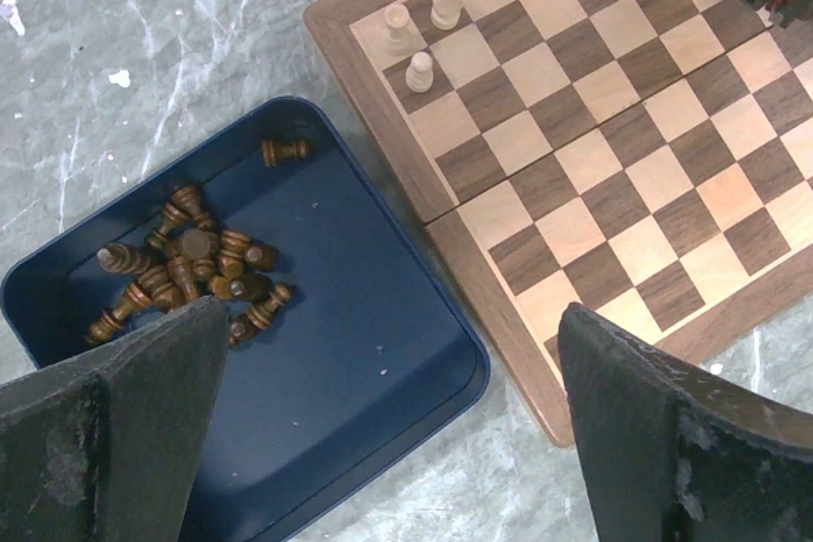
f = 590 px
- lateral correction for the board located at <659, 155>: Right
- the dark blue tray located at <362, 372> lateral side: Left
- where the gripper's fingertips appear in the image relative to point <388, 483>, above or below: Above
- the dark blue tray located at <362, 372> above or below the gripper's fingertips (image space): Below
